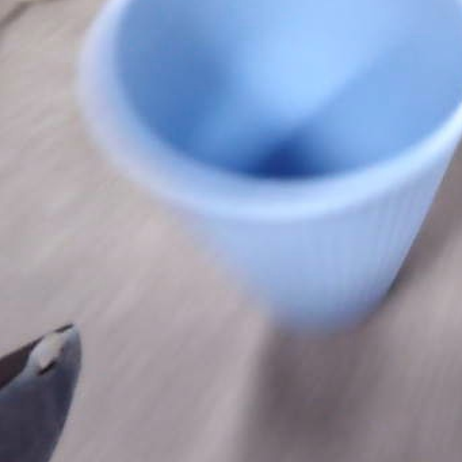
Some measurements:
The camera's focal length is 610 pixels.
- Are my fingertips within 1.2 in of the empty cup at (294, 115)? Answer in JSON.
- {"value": false}
